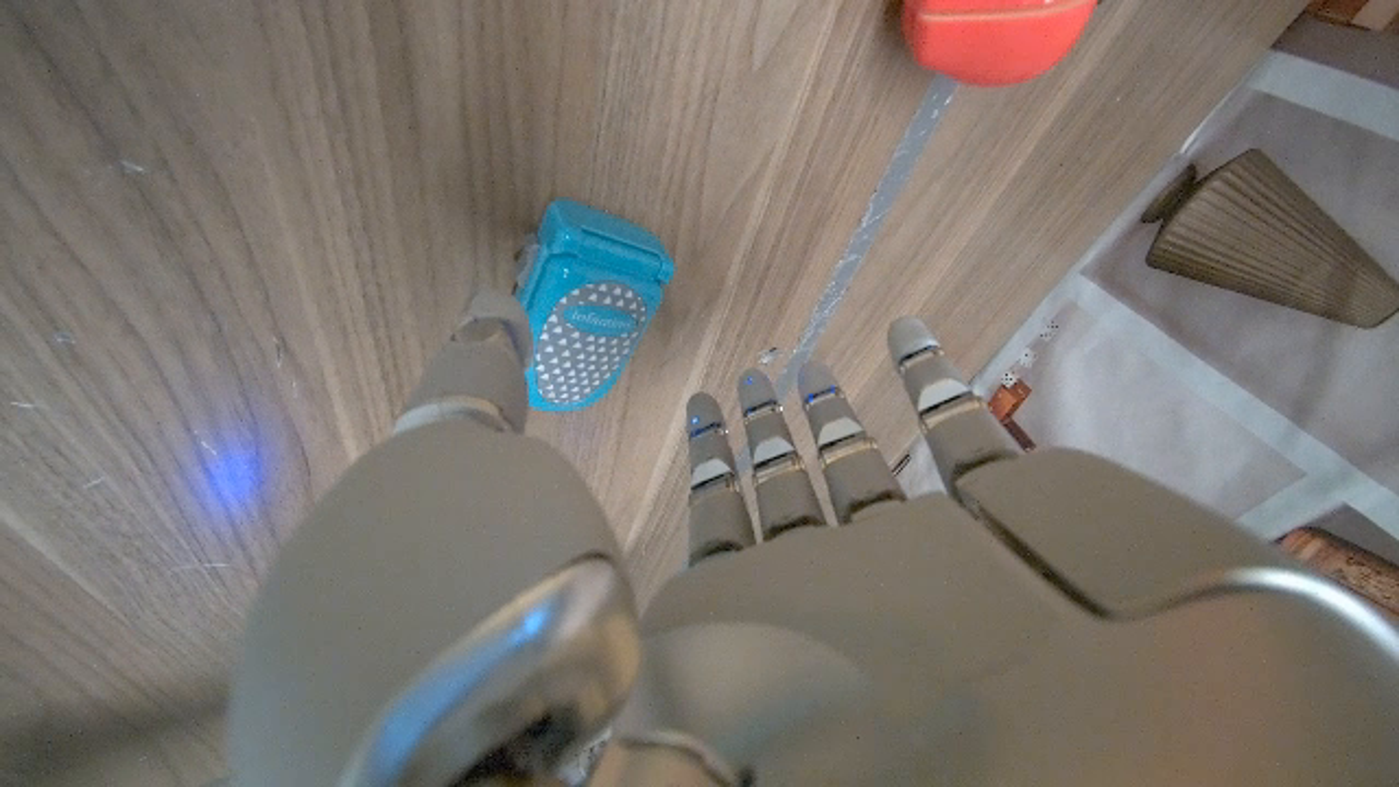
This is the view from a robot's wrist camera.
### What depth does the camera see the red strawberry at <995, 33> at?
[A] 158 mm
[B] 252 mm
A

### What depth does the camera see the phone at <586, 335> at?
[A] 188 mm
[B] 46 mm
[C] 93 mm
A

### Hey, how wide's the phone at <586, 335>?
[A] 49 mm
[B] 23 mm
A

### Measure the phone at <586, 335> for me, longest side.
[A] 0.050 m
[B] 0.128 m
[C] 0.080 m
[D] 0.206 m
C

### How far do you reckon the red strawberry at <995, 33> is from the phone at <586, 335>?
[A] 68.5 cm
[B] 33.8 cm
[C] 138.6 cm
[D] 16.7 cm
D

